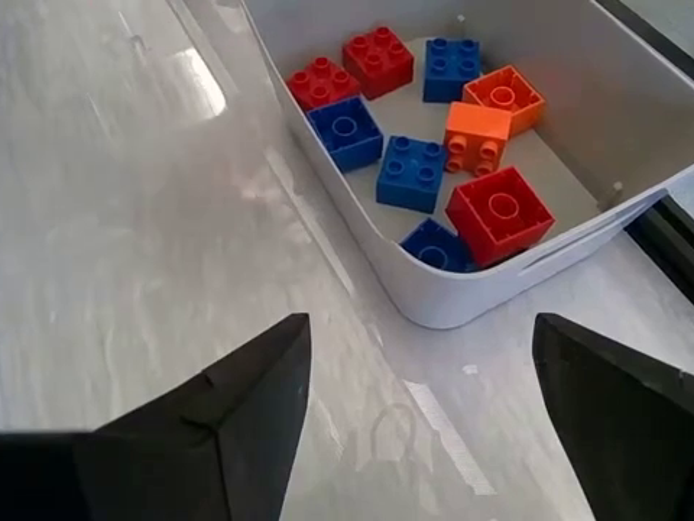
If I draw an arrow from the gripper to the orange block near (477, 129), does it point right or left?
right
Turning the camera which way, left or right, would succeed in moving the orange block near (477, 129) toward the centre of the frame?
right
